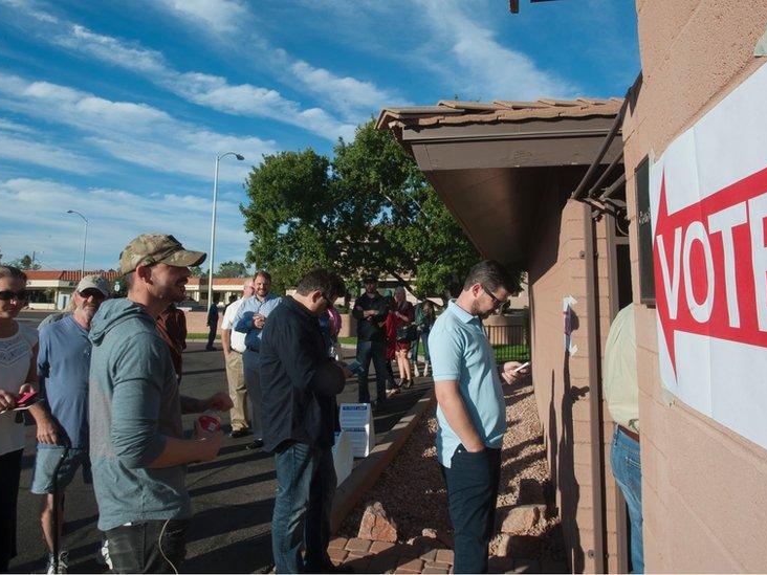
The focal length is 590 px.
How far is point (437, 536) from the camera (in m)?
3.947
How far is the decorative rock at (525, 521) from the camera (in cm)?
419.9
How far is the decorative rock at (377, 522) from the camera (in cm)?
391.6
